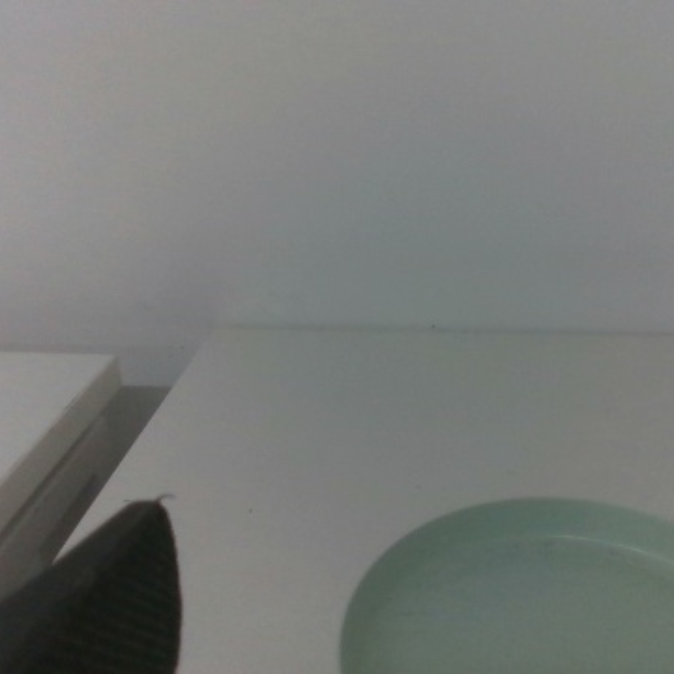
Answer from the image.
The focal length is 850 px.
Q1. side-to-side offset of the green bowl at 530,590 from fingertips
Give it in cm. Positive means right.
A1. 5.2

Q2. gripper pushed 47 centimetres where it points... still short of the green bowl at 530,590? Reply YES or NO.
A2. NO

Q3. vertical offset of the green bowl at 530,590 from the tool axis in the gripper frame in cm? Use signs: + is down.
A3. 17.2

